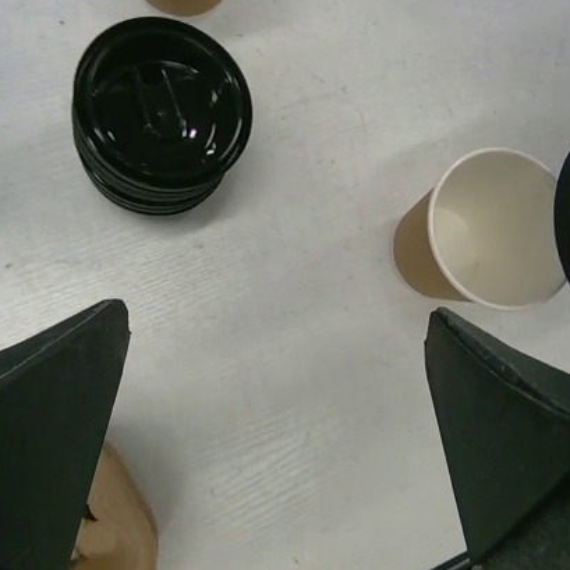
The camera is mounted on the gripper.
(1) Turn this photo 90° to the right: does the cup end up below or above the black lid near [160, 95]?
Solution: below
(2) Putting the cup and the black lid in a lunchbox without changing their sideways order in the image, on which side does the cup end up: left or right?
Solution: right
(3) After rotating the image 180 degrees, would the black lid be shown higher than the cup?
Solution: no
